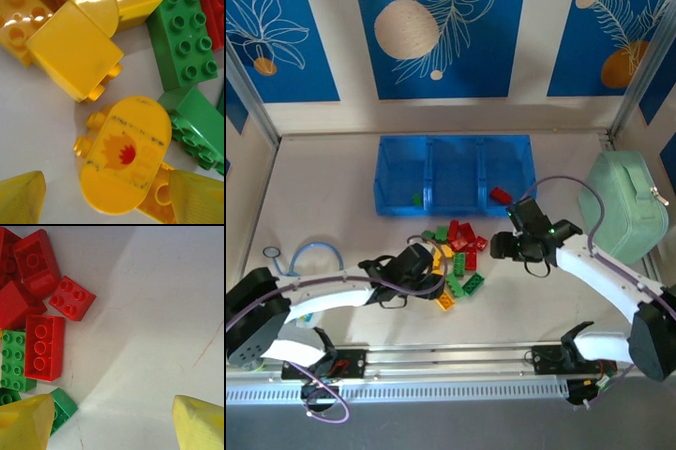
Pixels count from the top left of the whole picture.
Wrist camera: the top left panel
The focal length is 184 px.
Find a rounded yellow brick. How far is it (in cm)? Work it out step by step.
Location: (124, 154)
Edges: (117, 214), (133, 97)
Apparent size = √((133 − 117)² + (214 − 97)²) = 118 px
Actual size ≈ 6.0 cm
Distance = focal length × actual size ÷ apparent size = 184 × 6.0 ÷ 118 = 9.4 cm
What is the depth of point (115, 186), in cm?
9.2
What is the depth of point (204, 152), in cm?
11.5
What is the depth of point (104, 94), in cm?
12.4
